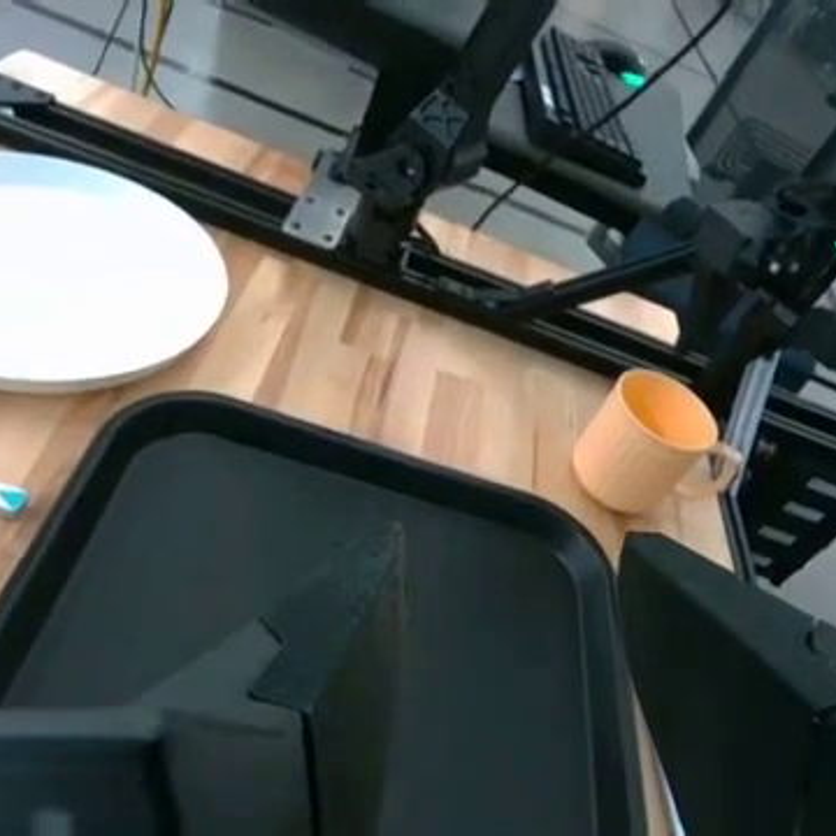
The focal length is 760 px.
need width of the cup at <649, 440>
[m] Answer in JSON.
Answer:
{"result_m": 0.112}
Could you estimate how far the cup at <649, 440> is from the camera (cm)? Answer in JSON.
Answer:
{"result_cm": 57.7}
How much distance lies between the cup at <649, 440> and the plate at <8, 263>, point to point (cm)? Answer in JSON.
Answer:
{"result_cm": 50.2}
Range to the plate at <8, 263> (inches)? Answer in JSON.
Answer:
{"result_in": 22.1}
